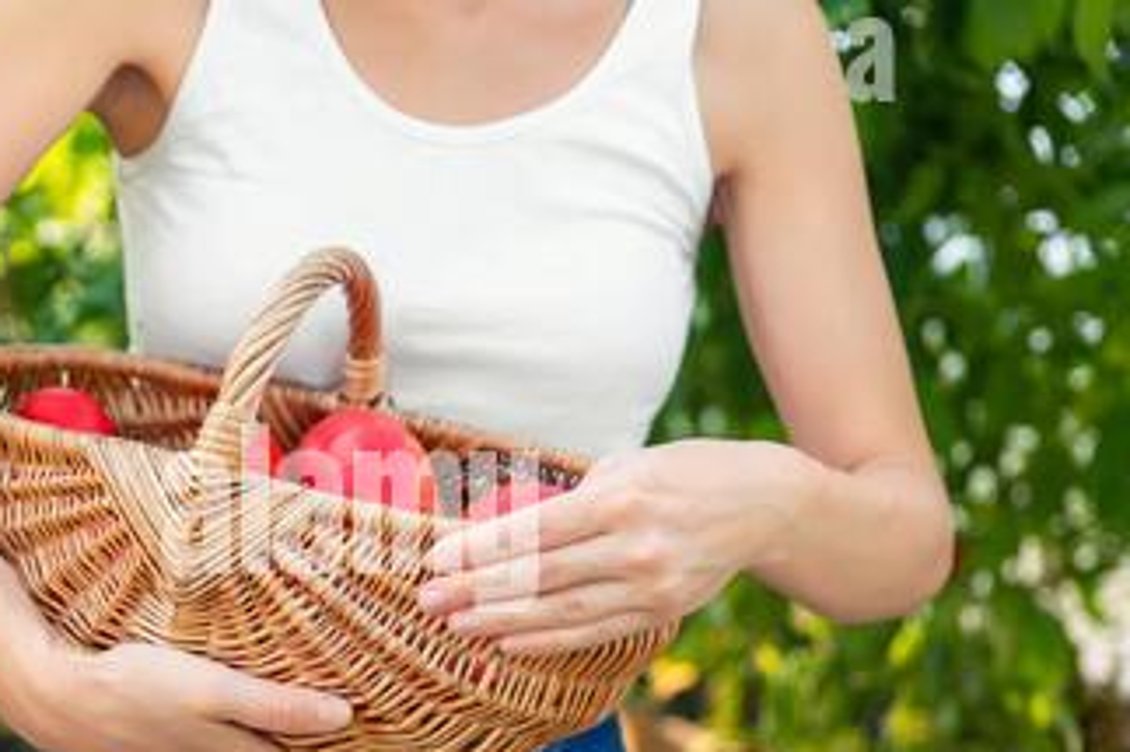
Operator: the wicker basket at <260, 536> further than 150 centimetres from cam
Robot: Yes.
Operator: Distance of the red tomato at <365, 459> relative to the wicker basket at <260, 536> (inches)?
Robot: 5.6 inches.
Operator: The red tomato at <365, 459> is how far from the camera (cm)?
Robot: 218.9 centimetres.
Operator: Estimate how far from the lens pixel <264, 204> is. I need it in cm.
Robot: 228.7 centimetres.
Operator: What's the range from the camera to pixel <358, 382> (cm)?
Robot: 227.8 centimetres.
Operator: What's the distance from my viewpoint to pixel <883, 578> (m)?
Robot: 2.331 metres.
